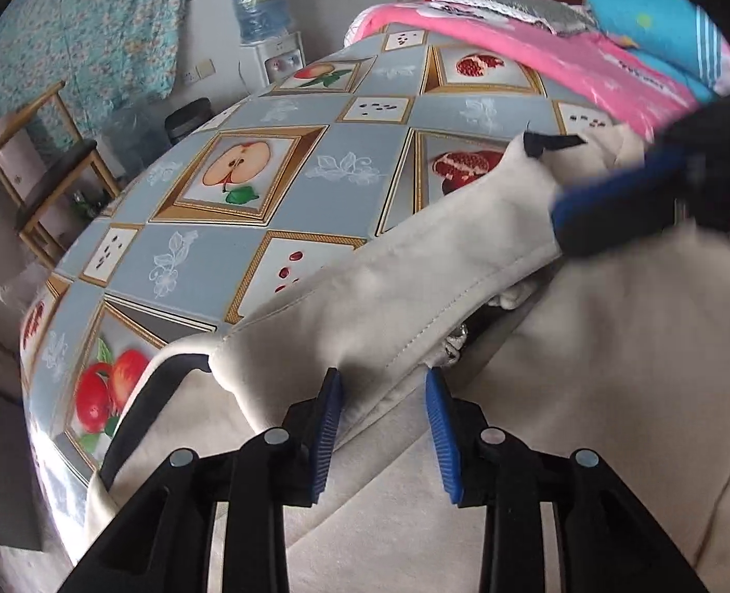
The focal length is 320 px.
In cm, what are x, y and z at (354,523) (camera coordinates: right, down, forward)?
(-0.5, 8.1, 9.3)

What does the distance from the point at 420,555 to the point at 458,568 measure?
0.017 meters

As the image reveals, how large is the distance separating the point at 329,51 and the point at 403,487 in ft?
6.985

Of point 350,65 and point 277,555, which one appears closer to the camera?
point 277,555

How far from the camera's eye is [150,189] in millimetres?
264

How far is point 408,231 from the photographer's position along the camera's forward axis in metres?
0.149

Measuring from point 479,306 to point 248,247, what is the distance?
148mm

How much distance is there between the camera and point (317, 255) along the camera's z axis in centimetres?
18.6

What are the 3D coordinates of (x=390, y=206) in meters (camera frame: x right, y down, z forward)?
(0.016, -0.058, 0.201)

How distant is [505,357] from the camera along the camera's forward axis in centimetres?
12.0

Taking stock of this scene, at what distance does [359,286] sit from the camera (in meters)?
0.136

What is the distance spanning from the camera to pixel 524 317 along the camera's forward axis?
125mm

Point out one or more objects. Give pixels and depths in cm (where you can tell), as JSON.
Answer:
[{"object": "bench", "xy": [298, 239], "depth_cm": 19.5}, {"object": "large cream garment", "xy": [615, 374], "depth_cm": 11.2}, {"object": "pink blanket", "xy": [548, 57], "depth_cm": 29.3}, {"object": "wooden chair", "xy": [49, 161]}]

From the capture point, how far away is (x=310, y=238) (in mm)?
194

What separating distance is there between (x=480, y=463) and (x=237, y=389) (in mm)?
89

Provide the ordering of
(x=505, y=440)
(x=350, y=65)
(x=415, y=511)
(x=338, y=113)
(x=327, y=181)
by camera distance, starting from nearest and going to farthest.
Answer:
1. (x=505, y=440)
2. (x=415, y=511)
3. (x=327, y=181)
4. (x=338, y=113)
5. (x=350, y=65)

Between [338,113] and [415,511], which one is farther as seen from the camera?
[338,113]

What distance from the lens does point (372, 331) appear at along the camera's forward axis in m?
0.126
